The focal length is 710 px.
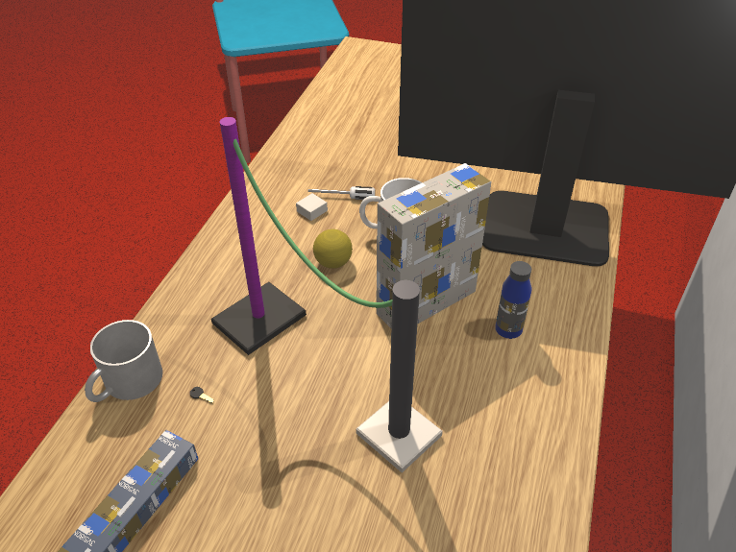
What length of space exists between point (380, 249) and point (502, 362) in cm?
25.3

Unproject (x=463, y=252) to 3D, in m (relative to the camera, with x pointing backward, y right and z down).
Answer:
(-1.088, 0.146, -0.035)

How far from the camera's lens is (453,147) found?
1.216 metres

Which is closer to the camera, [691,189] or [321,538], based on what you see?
[321,538]

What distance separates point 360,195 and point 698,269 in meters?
1.121

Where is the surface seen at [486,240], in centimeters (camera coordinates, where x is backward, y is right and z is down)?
(-125.6, 20.9, -6.3)

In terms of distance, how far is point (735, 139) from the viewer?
3.584ft

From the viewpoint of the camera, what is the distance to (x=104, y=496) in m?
0.916

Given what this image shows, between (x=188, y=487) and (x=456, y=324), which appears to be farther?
(x=456, y=324)

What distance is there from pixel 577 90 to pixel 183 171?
1.865 meters

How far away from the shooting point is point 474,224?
3.475ft

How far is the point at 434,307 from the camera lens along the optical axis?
1.130 m

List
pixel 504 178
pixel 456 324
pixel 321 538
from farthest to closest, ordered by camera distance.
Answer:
pixel 504 178
pixel 456 324
pixel 321 538

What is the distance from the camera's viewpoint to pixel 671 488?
1.725 m

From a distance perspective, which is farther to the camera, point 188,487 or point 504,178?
point 504,178

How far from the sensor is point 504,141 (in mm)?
1186

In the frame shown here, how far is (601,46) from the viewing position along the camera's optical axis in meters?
1.041

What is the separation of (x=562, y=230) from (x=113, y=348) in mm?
766

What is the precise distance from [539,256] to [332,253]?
0.359m

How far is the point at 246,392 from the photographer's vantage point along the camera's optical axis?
40.71 inches

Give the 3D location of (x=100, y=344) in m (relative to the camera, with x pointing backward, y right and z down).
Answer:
(-1.021, -0.383, 0.098)

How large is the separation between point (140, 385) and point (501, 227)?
66.9 cm

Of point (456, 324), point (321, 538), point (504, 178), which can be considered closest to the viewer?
point (321, 538)
